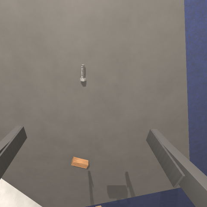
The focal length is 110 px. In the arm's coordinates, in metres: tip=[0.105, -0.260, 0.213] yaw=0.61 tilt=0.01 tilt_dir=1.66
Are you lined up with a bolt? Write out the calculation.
Bolt: pixel (83, 74)
Going straight down, the gripper lands at: (87, 75)
Error right in the image ≈ -0.011 m
Error up in the image ≈ 0.005 m
Image right, in the arm's axes = (cos(yaw), sin(yaw)) = (cos(0.61), sin(0.61)) = (0.820, 0.573)
Image up, in the arm's axes = (-sin(yaw), cos(yaw)) = (-0.573, 0.820)
Move = error right × image right + error up × image up = -0.011 × (0.820, 0.573) + 0.005 × (-0.573, 0.820) = (-0.012, -0.002) m
Goal = tip + move = (0.105, -0.260) + (-0.012, -0.002) = (0.093, -0.262) m
Length of the move = √((-0.012)² + (-0.002)²) = 0.012 m
Lined up (within 0.02 m)? 0.012 < 0.02, so yes
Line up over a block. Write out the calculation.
Block: pixel (80, 162)
Going straight down, the gripper lands at: (87, 75)
Error right in the image ≈ -0.021 m
Error up in the image ≈ -0.320 m
Image right, in the arm's axes = (cos(yaw), sin(yaw)) = (cos(0.61), sin(0.61)) = (0.820, 0.573)
Image up, in the arm's axes = (-sin(yaw), cos(yaw)) = (-0.573, 0.820)
Move = error right × image right + error up × image up = -0.021 × (0.820, 0.573) + (-0.320) × (-0.573, 0.820) = (0.166, -0.274) m
Goal = tip + move = (0.105, -0.260) + (0.166, -0.274) = (0.271, -0.534) m
Length of the move = √(0.166² + (-0.274)²) = 0.320 m
Lined up before moving (within 0.02 m)? 0.320 ≥ 0.02, so no
